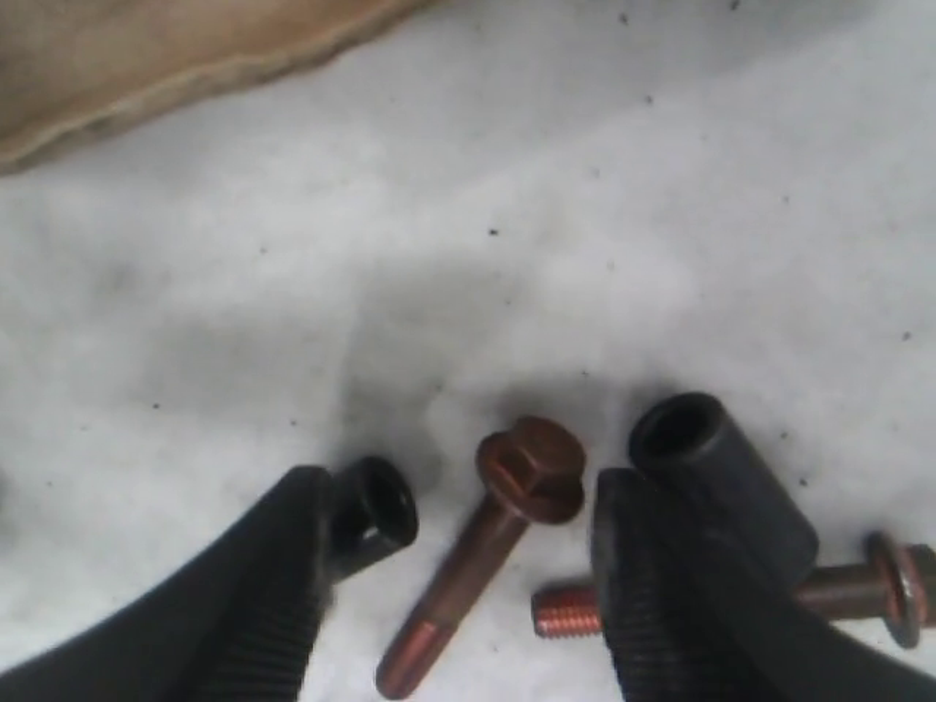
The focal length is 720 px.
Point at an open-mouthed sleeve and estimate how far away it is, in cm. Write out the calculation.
Pixel: (724, 474)
Opposite edges: (650, 411), (816, 554)
Span in the image = sqrt((816 - 650)^2 + (554 - 411)^2) = 219 px
True span ≈ 3.8 cm
Depth = focal length * true span / span in the image = 720 * 3.8 / 219 = 12.5 cm
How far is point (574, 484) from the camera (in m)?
0.129
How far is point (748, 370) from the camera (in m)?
0.130
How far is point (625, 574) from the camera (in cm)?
10.2
